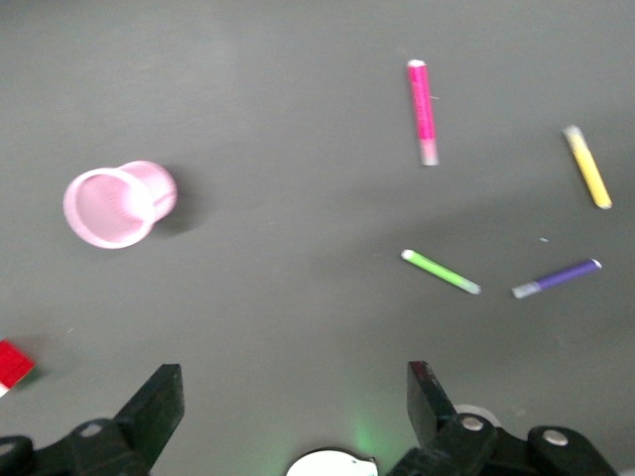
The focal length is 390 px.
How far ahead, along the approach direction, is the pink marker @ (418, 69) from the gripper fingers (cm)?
~34.1cm
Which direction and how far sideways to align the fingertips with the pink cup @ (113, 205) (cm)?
left: 26.5cm
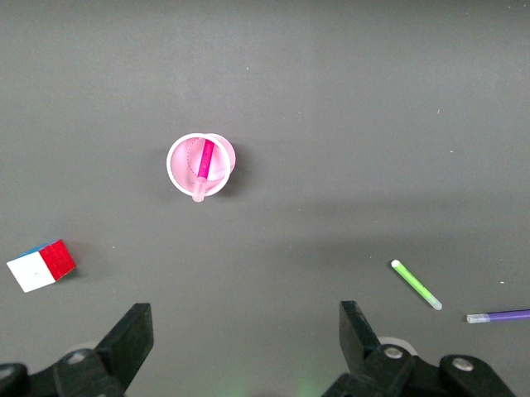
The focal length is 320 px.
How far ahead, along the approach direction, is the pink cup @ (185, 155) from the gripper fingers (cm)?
~36.8cm
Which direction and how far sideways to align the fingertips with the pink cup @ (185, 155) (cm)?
left: 12.4cm
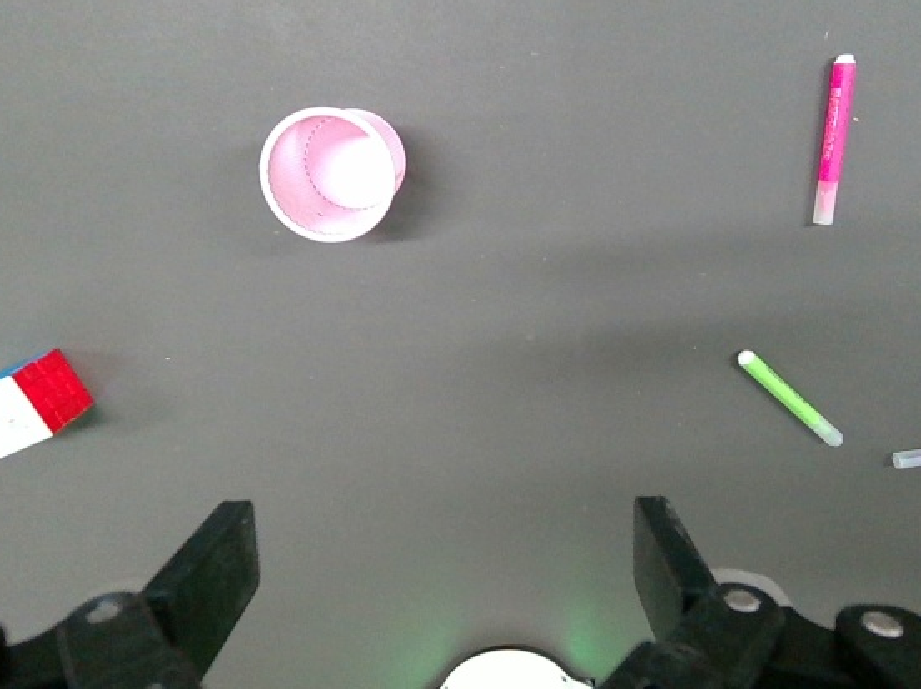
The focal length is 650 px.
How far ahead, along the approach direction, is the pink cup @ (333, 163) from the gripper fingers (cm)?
~36.8cm
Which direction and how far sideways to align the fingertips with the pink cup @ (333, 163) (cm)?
left: 11.4cm
